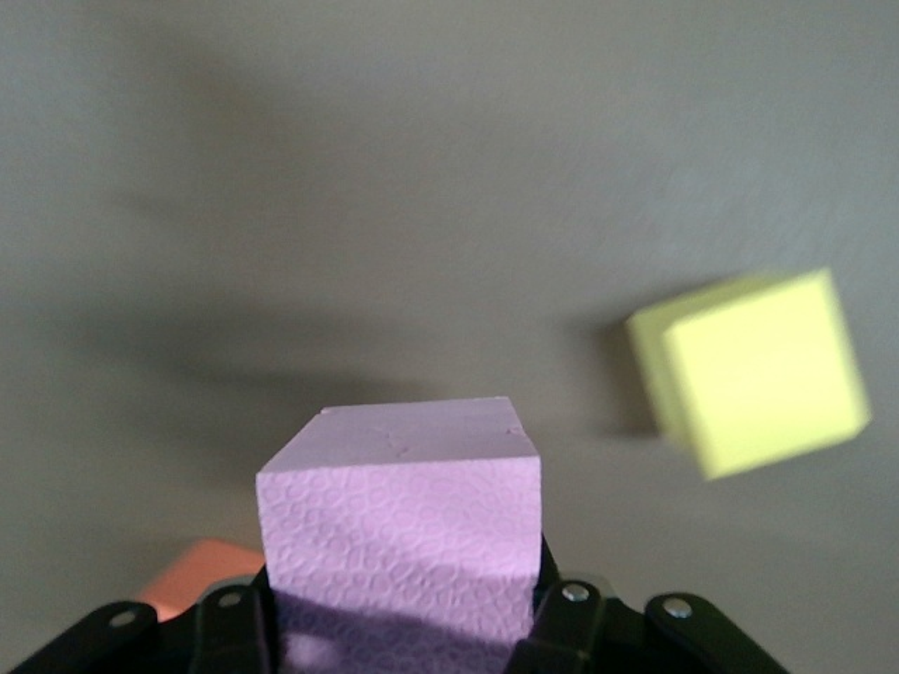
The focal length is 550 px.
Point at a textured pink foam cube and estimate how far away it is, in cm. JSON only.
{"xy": [401, 509], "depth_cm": 11.4}
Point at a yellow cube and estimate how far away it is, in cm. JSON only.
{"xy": [747, 358], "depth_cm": 19.9}
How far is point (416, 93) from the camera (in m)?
0.256
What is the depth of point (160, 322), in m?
0.280
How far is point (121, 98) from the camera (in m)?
0.268
